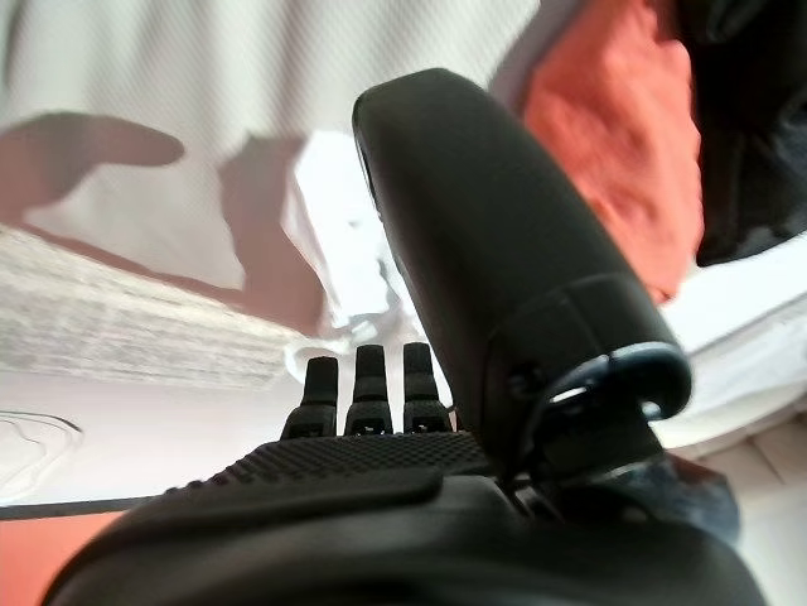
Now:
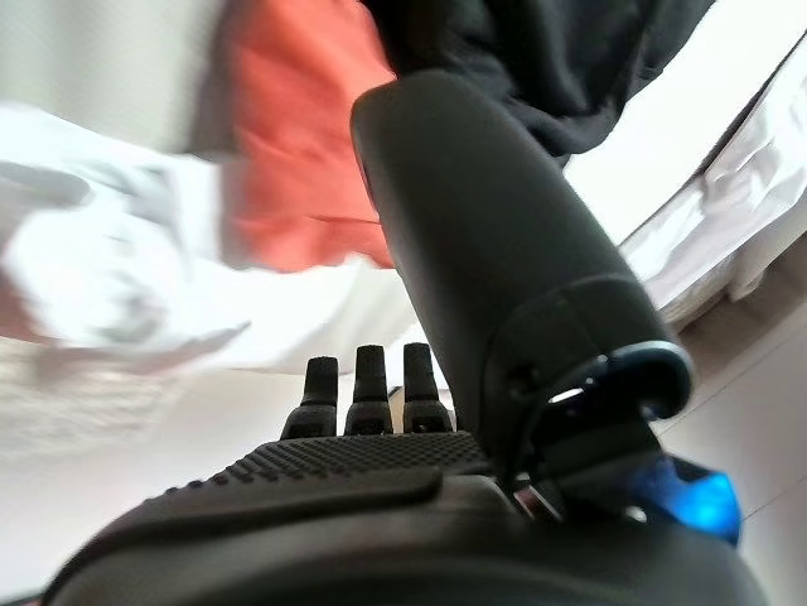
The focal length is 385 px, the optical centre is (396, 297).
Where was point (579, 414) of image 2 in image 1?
on the gripper
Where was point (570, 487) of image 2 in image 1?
on the gripper
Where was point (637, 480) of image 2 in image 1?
on the gripper
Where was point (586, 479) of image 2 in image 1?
on the gripper
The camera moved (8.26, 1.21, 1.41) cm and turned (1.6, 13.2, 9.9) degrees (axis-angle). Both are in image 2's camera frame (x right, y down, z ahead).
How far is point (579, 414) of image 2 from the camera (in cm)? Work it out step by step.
Match in image 1: it moves with the camera, so can't triangulate
Depth by eye ~ 5.5 cm
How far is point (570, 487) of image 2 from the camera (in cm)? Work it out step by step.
Match in image 1: it moves with the camera, so can't triangulate
Depth by eye ~ 5.2 cm
